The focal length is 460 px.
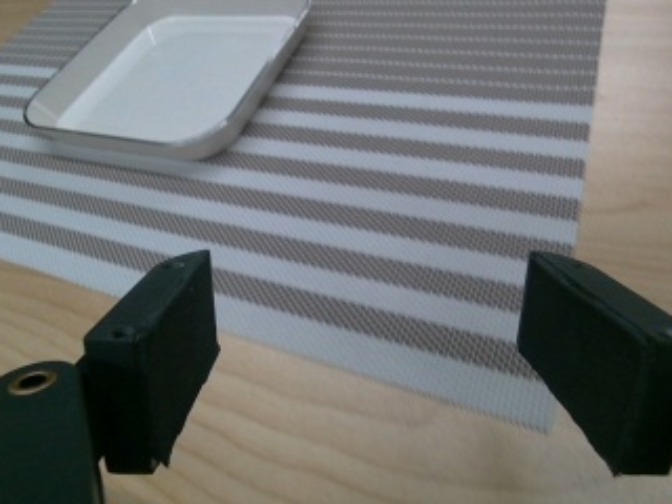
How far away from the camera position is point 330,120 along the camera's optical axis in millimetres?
237

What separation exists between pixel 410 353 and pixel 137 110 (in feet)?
0.747

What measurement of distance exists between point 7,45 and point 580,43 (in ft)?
1.424

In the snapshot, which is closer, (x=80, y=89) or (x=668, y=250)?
(x=668, y=250)

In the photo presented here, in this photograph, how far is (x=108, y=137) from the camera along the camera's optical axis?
9.72 inches

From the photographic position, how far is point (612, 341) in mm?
74

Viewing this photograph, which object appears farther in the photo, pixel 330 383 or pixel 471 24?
pixel 471 24

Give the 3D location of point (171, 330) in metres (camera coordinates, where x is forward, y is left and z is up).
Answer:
(0.075, 0.027, -0.013)

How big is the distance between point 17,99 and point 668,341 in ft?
1.298

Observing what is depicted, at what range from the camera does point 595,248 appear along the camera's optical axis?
16.8 centimetres

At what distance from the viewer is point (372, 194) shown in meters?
0.203

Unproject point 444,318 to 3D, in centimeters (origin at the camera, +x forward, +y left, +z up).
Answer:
(16.4, -3.9, -2.4)

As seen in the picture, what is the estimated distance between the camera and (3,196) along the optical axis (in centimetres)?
26.0

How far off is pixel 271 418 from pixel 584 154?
0.165m

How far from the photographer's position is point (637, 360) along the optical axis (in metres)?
0.068

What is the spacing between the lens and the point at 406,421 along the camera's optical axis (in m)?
0.147

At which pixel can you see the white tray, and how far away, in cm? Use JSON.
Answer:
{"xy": [171, 80], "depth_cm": 29.1}

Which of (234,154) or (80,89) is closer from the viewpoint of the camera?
(234,154)
